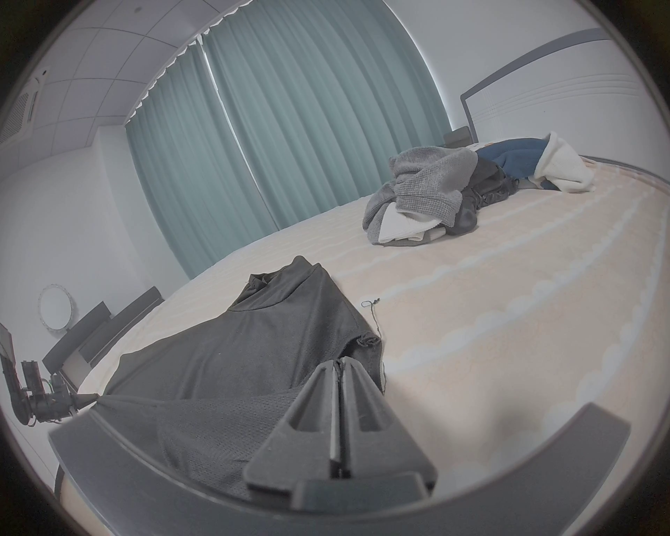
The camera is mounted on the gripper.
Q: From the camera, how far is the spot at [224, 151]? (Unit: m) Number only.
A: 1.322
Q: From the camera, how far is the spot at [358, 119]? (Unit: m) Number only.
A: 1.136
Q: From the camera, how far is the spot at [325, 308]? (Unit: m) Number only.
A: 0.167
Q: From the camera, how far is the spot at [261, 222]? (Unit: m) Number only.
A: 1.608
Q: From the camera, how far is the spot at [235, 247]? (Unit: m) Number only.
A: 1.771
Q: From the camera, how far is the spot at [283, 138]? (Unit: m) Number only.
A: 1.249
